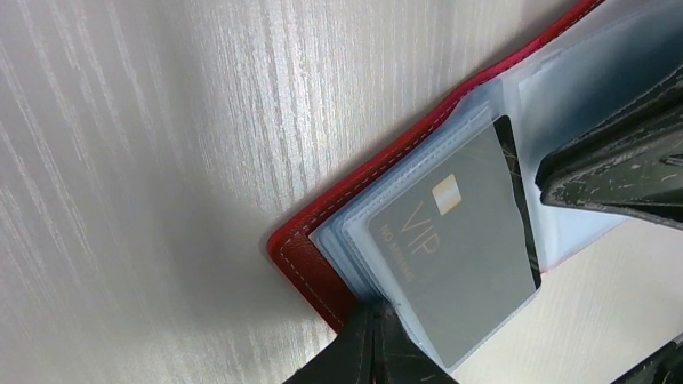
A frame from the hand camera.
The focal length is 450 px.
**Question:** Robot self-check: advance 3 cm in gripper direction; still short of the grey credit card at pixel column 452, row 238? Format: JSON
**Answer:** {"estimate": false}

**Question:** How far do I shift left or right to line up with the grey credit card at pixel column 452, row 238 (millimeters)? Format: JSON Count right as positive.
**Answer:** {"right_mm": 25}

